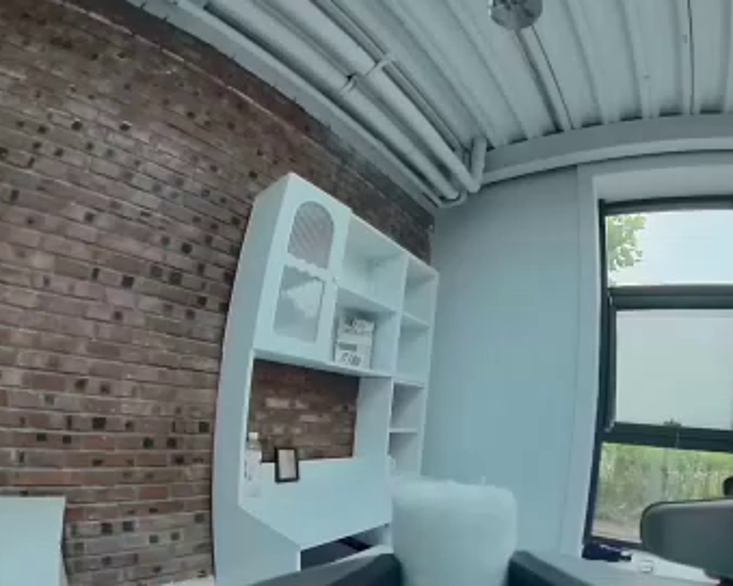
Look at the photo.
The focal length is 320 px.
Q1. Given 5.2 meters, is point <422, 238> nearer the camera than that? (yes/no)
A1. Yes

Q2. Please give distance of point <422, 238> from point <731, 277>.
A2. 1.97 meters

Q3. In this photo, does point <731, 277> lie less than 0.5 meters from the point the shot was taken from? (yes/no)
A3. No

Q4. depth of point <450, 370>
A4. 1.86 meters

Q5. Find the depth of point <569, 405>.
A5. 1.35 meters

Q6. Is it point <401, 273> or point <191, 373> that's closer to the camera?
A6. Point <191, 373>

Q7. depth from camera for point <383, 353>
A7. 1.54 meters

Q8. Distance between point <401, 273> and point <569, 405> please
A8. 1.09 meters

